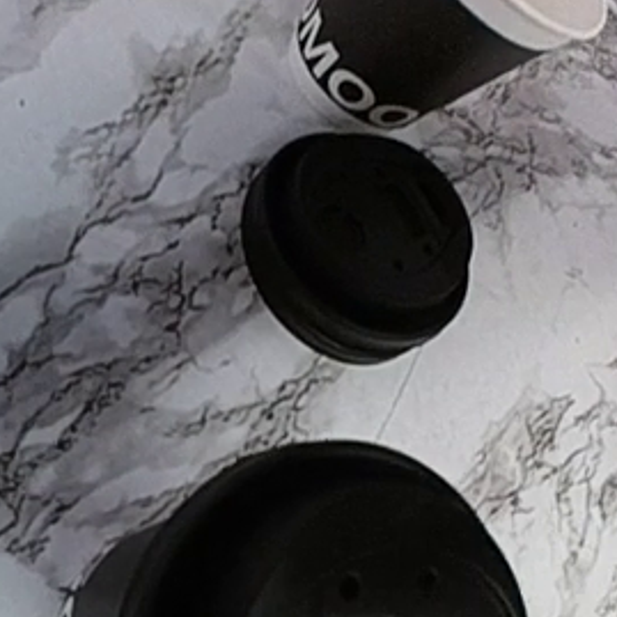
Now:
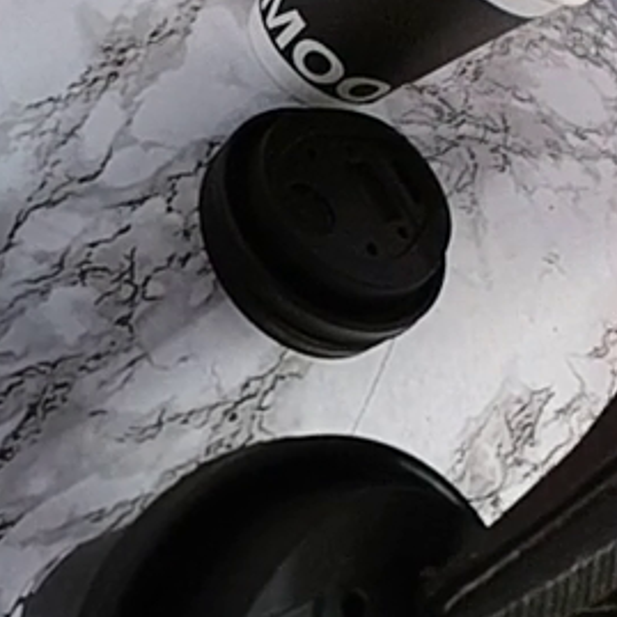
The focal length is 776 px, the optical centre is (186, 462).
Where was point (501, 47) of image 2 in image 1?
[529, 70]
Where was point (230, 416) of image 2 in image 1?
[267, 415]
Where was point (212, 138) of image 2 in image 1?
[253, 161]
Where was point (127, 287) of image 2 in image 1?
[175, 297]
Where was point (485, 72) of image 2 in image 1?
[513, 94]
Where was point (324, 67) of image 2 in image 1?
[357, 95]
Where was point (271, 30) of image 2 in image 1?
[309, 61]
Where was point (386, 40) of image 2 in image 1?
[412, 71]
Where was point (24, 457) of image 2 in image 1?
[80, 447]
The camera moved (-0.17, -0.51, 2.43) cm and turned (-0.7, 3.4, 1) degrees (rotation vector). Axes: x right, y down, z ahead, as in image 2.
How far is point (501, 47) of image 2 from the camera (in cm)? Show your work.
Match in image 1: (529, 70)
Lens distortion: too large to triangulate
Depth ≈ 34.5 cm
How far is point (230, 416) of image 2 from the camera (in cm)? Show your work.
Match in image 1: (267, 415)
Lens distortion: small
Without the rotation = (267, 415) rotated by (0.7, -3.4, -1) degrees = (220, 405)
Disparity in y = 405 - 416 = -11 px
Pixels from centre = 405 - 462 = -57 px
Depth = (focal length × move down - pixels from centre × move ahead) / disparity = (776 × (-0.51) - (-57) × 2.43) / (-11) = (-395.76 - (-138.51)) / (-11) = -257.25 / (-11) = 23.4 cm
